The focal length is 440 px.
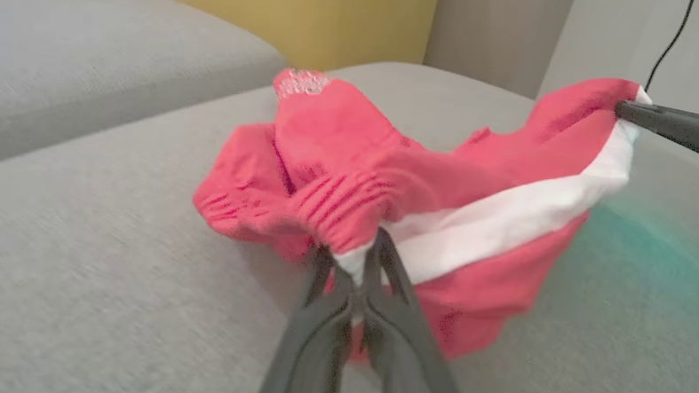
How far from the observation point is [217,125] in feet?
1.189

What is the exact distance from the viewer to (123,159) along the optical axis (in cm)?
29.7

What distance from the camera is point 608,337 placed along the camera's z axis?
0.219 metres

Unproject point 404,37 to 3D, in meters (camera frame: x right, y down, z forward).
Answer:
(0.101, -0.291, 0.799)

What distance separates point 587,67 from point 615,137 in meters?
0.824

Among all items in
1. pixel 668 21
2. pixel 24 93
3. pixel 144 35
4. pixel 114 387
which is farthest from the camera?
pixel 668 21

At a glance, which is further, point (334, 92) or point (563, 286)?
point (334, 92)

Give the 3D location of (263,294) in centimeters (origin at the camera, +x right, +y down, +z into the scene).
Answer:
(-4.0, 4.6, 20.3)

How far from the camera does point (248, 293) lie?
7.94 inches

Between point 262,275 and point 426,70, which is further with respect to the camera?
point 426,70

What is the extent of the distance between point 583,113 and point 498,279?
0.195 metres

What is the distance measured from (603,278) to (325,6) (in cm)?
57.5

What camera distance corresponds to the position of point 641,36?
881 mm

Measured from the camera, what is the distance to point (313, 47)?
71.3cm

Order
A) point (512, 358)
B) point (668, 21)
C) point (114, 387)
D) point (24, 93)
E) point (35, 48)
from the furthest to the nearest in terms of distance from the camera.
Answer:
point (668, 21), point (35, 48), point (24, 93), point (512, 358), point (114, 387)

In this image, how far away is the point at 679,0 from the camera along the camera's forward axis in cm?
82.7

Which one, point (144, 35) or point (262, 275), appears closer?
point (262, 275)

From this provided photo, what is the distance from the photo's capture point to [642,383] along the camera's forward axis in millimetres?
201

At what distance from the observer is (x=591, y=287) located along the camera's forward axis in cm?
24.8

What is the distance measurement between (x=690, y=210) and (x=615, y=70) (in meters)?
0.692

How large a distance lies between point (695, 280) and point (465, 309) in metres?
0.243

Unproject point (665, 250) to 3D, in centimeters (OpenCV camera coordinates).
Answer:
(22.6, 3.9, 30.2)

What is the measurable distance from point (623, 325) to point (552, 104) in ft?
0.478
